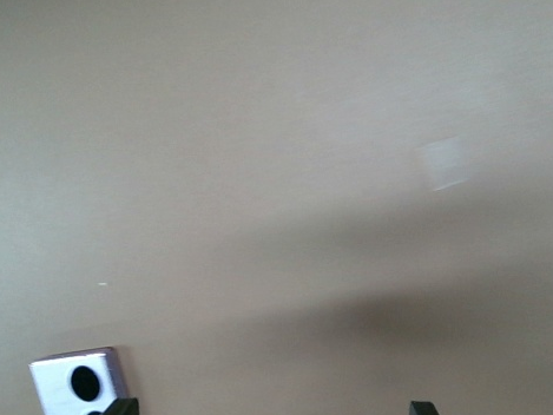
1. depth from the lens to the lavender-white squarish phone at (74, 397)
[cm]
around 37.9 centimeters
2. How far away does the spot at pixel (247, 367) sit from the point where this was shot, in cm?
around 34.8 centimeters
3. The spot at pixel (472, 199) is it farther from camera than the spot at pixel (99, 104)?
no
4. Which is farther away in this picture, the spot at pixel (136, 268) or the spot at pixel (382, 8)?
the spot at pixel (136, 268)
